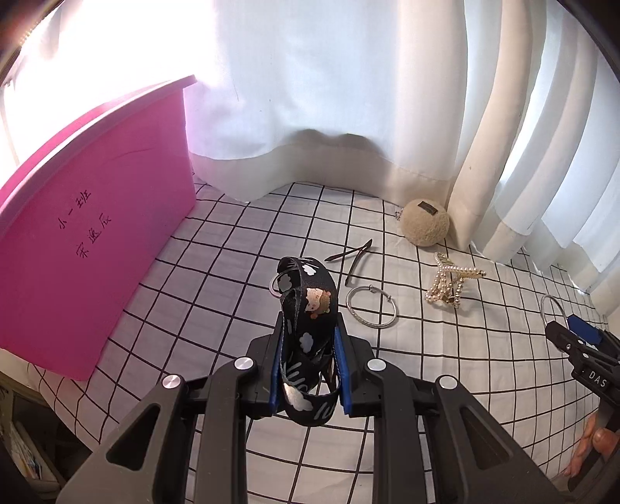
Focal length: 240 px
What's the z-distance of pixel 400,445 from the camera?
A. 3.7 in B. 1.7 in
B
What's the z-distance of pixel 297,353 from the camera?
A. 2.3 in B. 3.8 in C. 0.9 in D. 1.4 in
B
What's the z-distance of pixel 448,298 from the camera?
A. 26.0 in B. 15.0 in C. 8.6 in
C
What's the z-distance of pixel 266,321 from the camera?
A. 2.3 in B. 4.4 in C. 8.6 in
C
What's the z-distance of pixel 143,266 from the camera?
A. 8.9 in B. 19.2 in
A
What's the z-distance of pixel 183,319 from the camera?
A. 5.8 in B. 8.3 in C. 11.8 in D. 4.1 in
B
